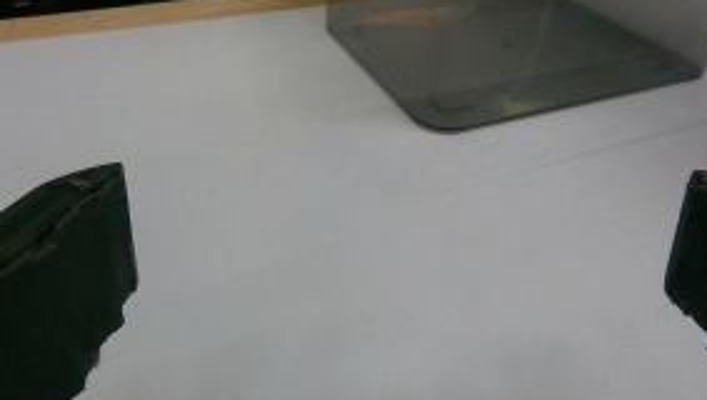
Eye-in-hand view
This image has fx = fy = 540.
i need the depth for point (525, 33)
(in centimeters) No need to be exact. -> 27 cm
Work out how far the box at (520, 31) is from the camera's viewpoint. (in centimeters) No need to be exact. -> 27 cm
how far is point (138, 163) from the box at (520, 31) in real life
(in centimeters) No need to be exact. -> 20 cm
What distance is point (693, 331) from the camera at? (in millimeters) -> 204 mm
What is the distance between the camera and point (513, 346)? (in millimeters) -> 197 mm
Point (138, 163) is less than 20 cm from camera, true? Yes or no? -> no
